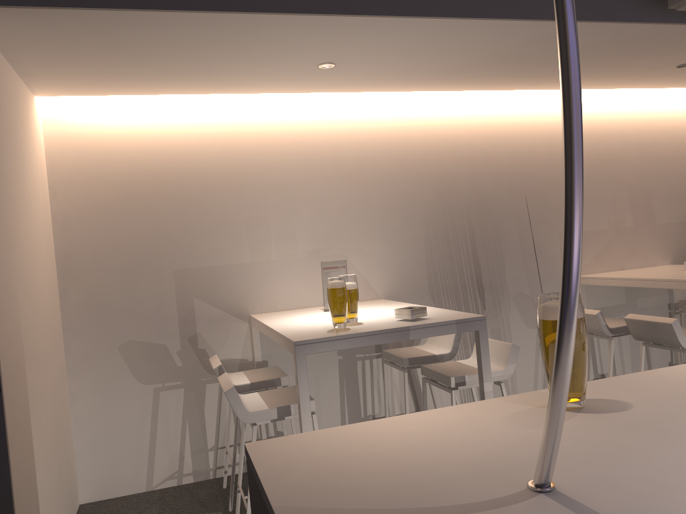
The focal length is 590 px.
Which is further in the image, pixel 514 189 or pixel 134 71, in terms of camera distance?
pixel 514 189

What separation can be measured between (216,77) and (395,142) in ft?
4.87

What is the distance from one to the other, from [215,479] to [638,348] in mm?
3645

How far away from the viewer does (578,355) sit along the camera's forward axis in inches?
50.0

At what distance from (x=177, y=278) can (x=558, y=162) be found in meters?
3.17

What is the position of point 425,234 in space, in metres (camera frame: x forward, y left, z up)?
(4.56, -0.63, 0.17)

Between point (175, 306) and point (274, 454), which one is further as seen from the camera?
point (175, 306)

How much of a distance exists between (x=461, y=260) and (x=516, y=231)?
54 cm

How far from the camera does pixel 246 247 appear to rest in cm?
417

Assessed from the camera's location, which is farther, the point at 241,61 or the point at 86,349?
the point at 86,349

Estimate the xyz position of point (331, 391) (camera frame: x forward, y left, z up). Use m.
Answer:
(4.33, 0.09, -0.98)

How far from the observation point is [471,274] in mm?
4664

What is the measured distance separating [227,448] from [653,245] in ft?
12.9

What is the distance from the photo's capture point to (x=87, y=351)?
12.7 feet

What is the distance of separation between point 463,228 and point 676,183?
2.13 metres

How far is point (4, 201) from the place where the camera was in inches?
106

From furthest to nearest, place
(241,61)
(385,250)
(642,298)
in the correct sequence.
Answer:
(642,298)
(385,250)
(241,61)

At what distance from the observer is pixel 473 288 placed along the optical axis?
15.3 feet

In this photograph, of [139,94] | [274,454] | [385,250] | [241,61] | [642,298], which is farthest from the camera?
[642,298]

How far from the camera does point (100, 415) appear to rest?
3.88 meters

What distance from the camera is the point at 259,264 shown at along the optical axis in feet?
13.8

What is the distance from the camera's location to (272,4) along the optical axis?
2721 millimetres

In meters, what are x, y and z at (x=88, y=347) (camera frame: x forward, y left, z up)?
(3.86, 1.66, -0.59)
